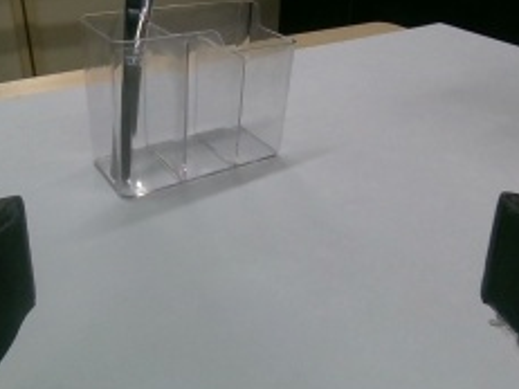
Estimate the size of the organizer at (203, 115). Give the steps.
Real span: about 13.2 cm
Opposite edges: (88, 108), (287, 89)
Span in pixels = sqrt((287 - 88)^2 + (108 - 89)^2) = 200 px
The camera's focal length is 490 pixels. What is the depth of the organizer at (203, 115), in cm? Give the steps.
Depth = focal length * real span / span in pixels = 490 * 13.2 / 200 = 32.3 cm
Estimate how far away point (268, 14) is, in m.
1.990
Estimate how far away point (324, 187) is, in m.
0.330
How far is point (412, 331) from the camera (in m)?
0.227
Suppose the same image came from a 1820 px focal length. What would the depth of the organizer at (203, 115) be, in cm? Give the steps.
Depth = focal length * real span / span in pixels = 1820 * 13.2 / 200 = 120.1 cm
